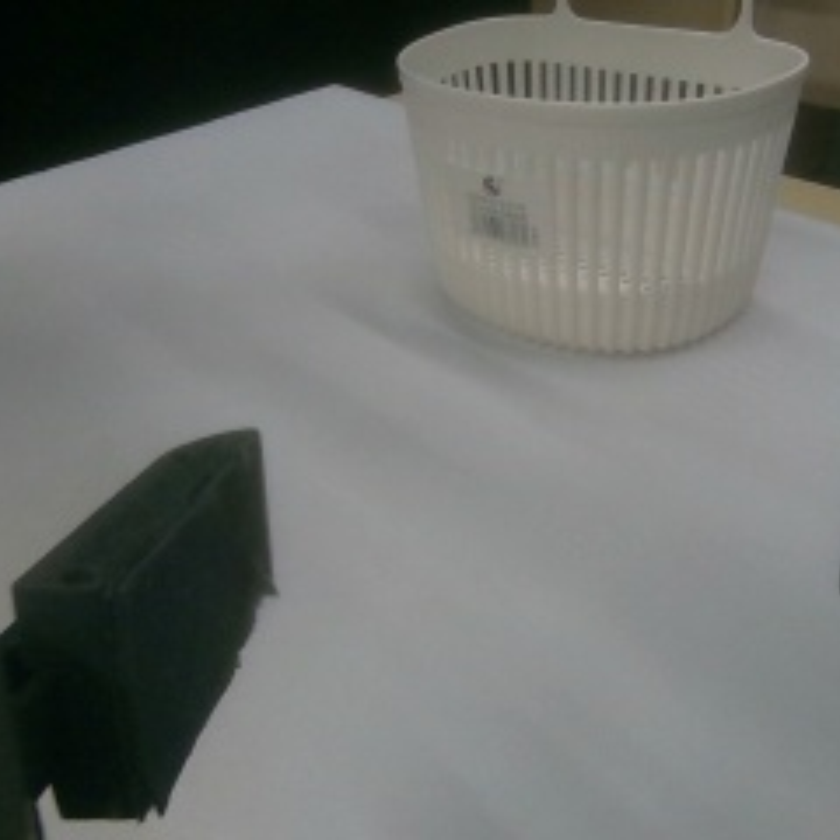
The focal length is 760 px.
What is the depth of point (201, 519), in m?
0.07
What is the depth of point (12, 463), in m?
0.29
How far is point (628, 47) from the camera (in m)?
0.35
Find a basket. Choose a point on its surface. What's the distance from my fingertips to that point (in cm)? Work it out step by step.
Where the fingertips would meet: at (550, 462), depth ≈ 11.2 cm
Basket: at (600, 131), depth ≈ 26.6 cm
Ahead = object depth − fingertip depth = 26.6 − 11.2 = 15.4 cm
Right of the fingertips ≈ 3.0 cm
Down from the fingertips ≈ -10.7 cm
Straight-line distance = √(ahead² + right² + down²) = √(15.4² + 3.0² + (-10.7)²) = 19.0 cm
